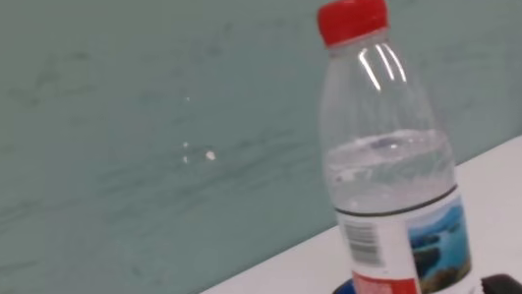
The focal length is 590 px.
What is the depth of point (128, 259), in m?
0.539
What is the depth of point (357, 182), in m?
0.288
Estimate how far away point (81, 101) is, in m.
0.498
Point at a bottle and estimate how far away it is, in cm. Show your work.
Pixel: (385, 147)
Edge pixels: (331, 199), (453, 168)
Apparent size = sqrt((453 - 331)^2 + (199 - 168)^2) = 126 px
Actual size: about 6.0 cm
Depth = focal length * actual size / apparent size = 590 * 6.0 / 126 = 28.1 cm
